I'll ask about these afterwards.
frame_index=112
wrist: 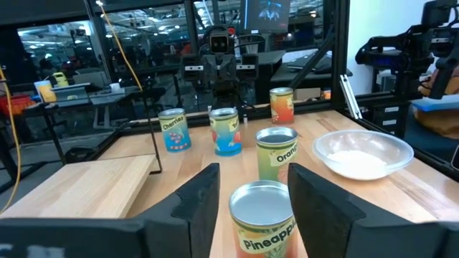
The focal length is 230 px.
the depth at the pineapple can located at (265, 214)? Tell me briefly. Estimated at 21 centimeters.
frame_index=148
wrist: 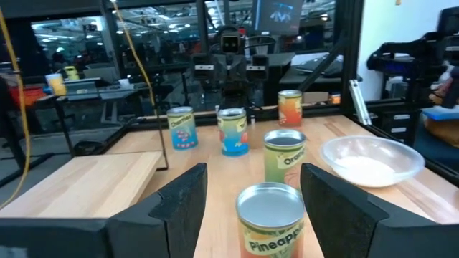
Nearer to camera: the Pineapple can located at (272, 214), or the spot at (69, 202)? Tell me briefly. I'd say the Pineapple can located at (272, 214).
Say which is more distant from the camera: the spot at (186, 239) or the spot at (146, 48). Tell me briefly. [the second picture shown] The spot at (146, 48) is more distant.
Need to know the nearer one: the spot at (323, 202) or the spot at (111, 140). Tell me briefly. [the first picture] The spot at (323, 202).
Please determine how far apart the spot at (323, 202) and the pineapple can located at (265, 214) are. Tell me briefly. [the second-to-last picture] Approximately 14 centimeters.
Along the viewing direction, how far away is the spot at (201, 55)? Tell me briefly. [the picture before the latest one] 57 centimeters.
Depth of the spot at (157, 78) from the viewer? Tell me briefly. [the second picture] Approximately 340 centimeters.
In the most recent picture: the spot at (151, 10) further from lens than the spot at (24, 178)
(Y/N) Y
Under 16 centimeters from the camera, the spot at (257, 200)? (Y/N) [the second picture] N
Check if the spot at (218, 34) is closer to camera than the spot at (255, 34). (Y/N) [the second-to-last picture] Y
